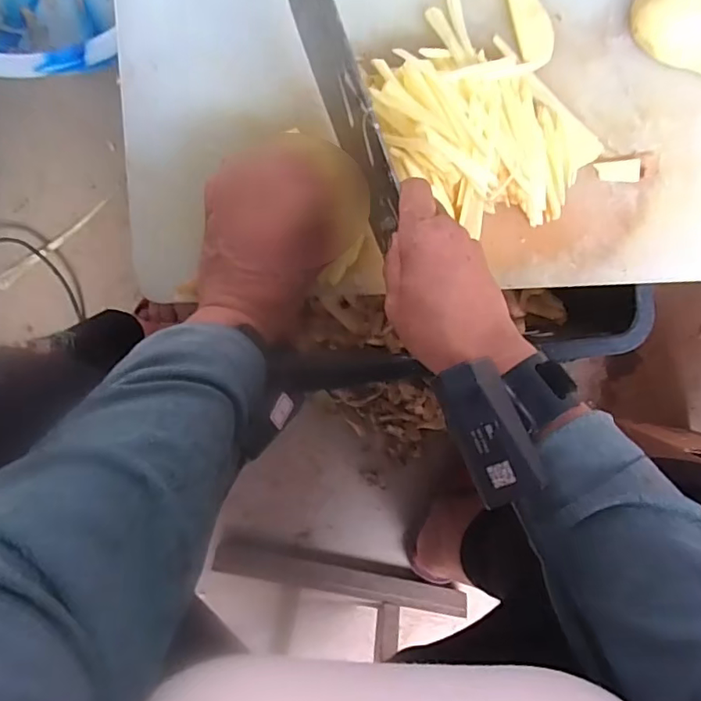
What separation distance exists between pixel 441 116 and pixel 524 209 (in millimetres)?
101

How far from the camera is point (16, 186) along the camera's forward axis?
64.1 centimetres

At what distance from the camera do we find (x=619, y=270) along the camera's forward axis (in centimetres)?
43.5

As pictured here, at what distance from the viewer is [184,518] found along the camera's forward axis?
24.3 cm

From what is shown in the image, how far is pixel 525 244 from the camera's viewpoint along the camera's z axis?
0.430 metres

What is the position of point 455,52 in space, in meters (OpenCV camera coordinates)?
(0.080, -0.226, 0.396)

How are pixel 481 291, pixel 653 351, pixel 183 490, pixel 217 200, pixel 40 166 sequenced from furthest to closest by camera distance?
pixel 653 351
pixel 40 166
pixel 217 200
pixel 481 291
pixel 183 490

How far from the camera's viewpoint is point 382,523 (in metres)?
0.708

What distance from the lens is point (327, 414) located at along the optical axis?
0.693 meters

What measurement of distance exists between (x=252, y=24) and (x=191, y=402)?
0.996 ft

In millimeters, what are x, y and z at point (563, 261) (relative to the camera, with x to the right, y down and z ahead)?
(176, -73, 431)

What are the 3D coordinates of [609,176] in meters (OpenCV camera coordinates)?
(0.215, -0.145, 0.431)

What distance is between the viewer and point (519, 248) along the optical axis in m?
0.430

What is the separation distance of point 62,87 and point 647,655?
74.4cm

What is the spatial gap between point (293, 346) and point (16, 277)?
34.9cm

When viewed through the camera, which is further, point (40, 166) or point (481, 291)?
point (40, 166)

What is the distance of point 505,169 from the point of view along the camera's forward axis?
40.0cm

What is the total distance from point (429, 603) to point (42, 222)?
2.210 feet

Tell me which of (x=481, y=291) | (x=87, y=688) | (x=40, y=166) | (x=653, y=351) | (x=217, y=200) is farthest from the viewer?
(x=653, y=351)

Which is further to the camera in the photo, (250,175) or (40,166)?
(40,166)

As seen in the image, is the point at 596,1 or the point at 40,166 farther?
the point at 40,166

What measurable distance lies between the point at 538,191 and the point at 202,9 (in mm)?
290

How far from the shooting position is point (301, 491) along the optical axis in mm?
696
